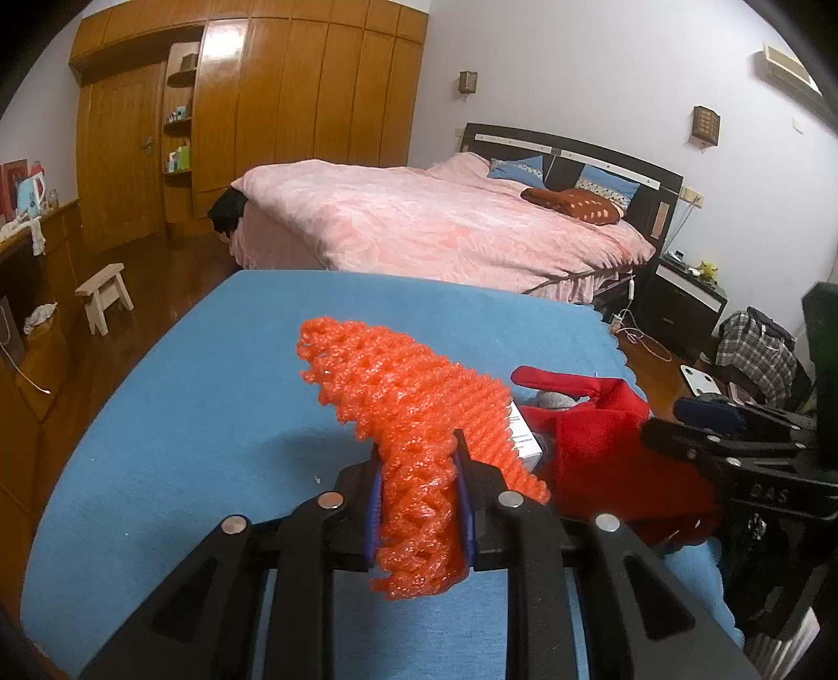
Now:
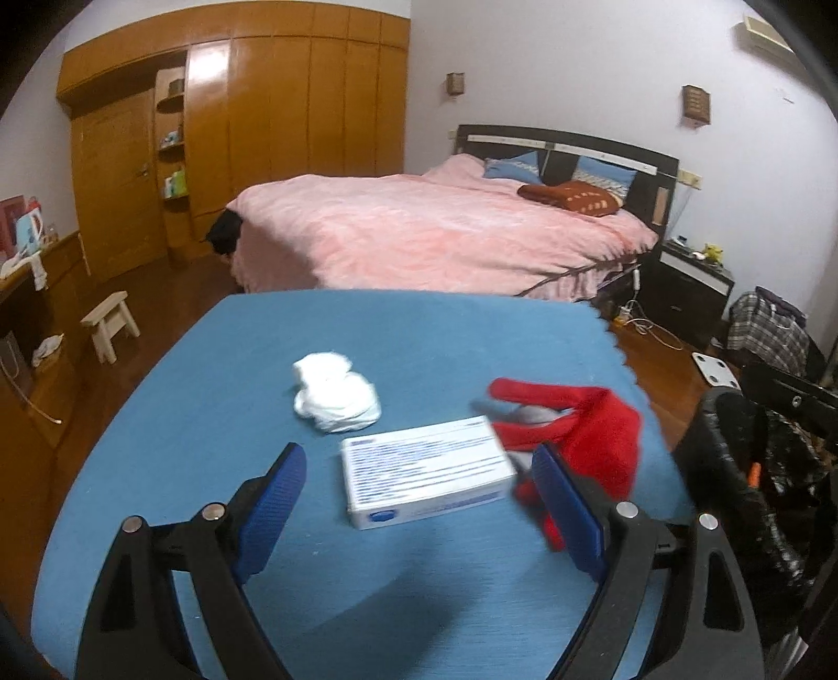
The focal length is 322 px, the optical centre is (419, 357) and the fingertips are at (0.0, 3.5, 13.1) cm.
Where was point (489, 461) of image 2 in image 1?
[517, 439]
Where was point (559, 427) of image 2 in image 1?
[579, 412]
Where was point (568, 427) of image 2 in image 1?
[586, 413]
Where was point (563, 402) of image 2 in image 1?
[581, 390]
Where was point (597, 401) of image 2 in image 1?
[612, 391]
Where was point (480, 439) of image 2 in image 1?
[508, 419]
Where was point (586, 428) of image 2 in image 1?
[602, 416]
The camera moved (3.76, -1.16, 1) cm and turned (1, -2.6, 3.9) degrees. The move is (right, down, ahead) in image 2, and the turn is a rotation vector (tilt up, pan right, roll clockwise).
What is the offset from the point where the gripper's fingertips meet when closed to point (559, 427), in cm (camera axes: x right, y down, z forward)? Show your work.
Match in image 1: (579, 412)
Lens distortion: too large to triangulate
Estimated depth ≈ 20.0 cm
Right of the camera ≈ 9.5 cm
Down from the camera ≈ 4.8 cm
Offset = (right, down, depth) - fingertips = (9.5, 4.8, 20.0) - (0.0, 3.5, 13.1) = (9.5, 1.3, 6.9) cm
If I closed now, would that point be between the fingertips? no
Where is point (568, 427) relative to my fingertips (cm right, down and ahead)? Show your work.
Match in image 1: (586, 413)
Lens distortion: too large to triangulate
Estimated depth ≈ 19.6 cm
Right of the camera ≈ 10.0 cm
Down from the camera ≈ 4.7 cm
Offset = (right, down, depth) - fingertips = (10.0, 4.7, 19.6) - (0.0, 3.5, 13.1) = (10.0, 1.2, 6.5) cm
If I closed now, would that point be between the fingertips? no
